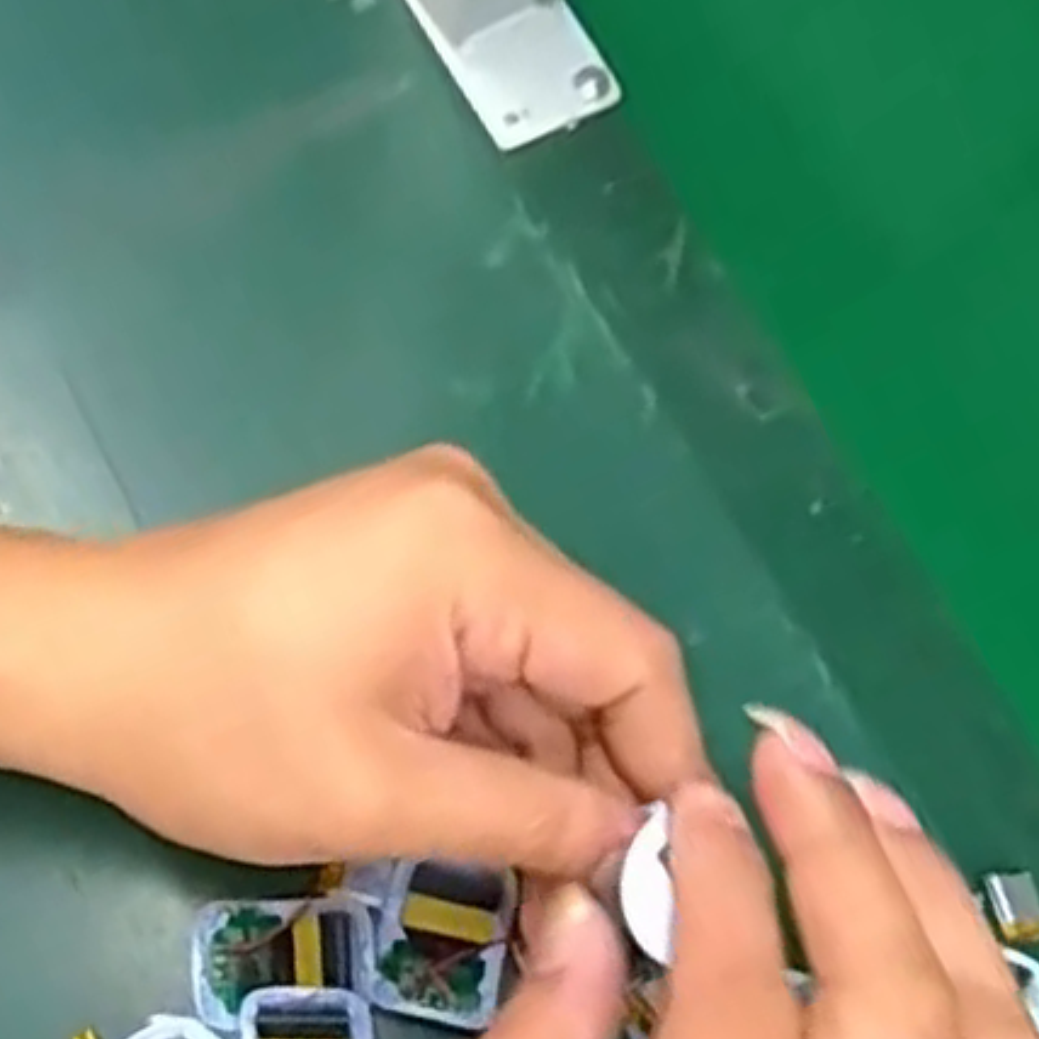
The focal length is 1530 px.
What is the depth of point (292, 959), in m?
0.35
